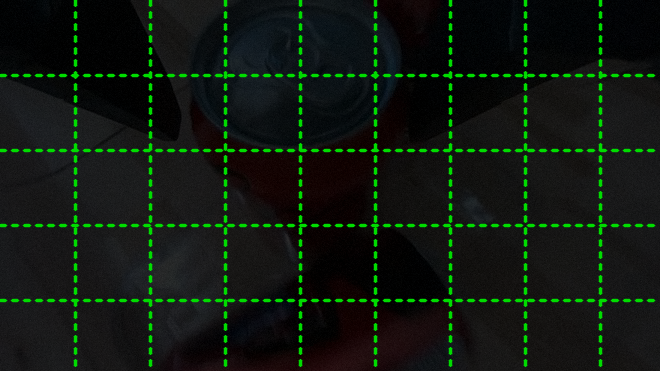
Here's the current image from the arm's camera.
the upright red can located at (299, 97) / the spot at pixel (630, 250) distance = 23.3 cm
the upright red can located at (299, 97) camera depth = 8.8 cm
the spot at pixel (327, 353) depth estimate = 11.1 cm
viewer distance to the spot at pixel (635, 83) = 25.0 cm
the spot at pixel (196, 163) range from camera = 21.4 cm
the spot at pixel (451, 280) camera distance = 19.1 cm
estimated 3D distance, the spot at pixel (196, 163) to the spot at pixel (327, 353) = 15.0 cm
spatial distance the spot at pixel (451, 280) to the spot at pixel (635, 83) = 21.7 cm
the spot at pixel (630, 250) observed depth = 20.2 cm
